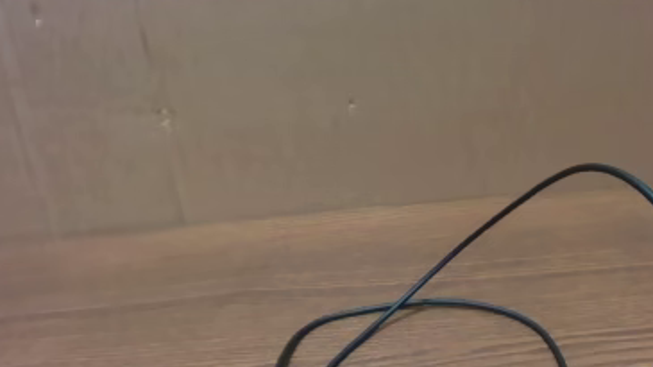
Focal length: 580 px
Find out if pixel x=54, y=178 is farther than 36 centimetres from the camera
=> Yes.
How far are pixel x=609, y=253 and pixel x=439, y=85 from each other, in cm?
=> 23.6 centimetres.
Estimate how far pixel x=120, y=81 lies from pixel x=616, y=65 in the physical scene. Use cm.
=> 50.5 centimetres.
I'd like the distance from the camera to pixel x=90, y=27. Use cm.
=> 59.1 centimetres.
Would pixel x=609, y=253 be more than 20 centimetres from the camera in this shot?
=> Yes.
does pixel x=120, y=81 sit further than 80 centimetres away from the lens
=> No.
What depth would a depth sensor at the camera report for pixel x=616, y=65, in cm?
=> 58.3 centimetres.
